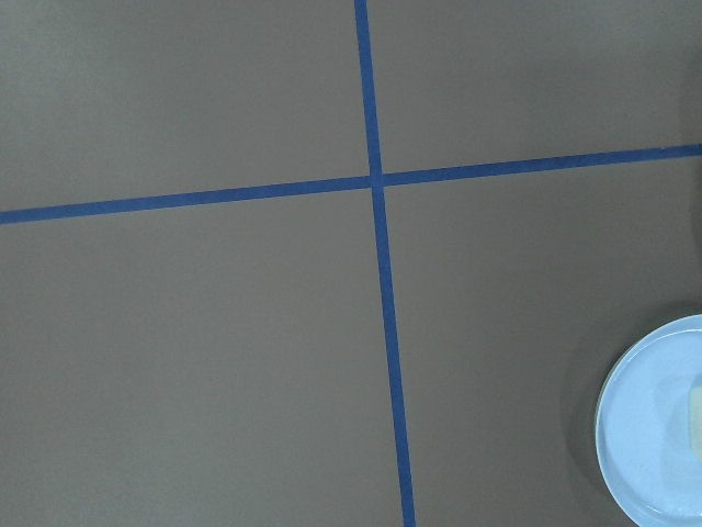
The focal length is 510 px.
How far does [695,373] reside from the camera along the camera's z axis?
16.30 inches

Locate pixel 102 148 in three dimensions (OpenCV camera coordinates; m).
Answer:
(-0.201, -0.095, 0.411)

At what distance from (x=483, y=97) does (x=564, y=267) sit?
0.504 feet

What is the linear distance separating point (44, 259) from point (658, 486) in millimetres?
534

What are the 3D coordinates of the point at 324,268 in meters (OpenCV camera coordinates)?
(-0.022, 0.002, 0.415)

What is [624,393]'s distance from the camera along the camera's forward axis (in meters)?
0.41

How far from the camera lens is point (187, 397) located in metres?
0.42

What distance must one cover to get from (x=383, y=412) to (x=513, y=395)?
0.354ft

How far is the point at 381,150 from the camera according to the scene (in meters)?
0.41

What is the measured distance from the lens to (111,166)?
1.351 ft

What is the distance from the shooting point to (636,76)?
0.41m

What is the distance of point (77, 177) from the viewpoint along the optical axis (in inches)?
16.21

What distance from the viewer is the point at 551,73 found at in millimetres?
414

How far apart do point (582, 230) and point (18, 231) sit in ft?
1.51

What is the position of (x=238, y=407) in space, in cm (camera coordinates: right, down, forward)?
(-9.2, 11.6, 41.6)

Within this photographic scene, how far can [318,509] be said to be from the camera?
1.372ft

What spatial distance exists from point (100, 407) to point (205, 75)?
0.931 ft

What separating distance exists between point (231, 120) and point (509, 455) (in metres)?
0.35
